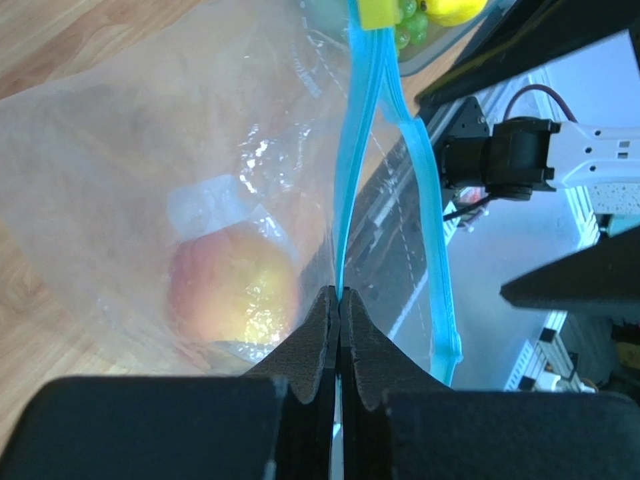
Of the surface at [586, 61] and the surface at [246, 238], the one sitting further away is the surface at [586, 61].
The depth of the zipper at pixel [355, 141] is 129 mm.
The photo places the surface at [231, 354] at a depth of 377 mm.
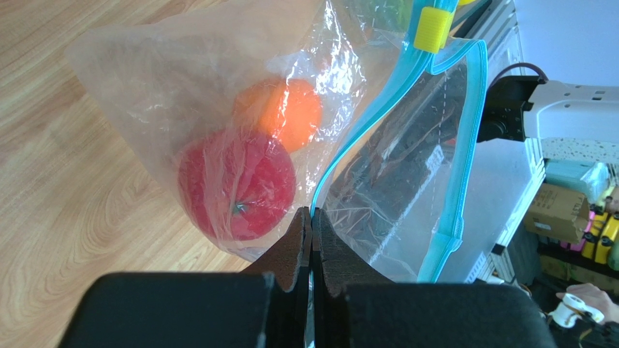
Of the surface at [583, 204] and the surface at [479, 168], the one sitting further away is the surface at [583, 204].
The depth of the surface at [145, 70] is 272 mm.
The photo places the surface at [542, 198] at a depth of 3112 mm.
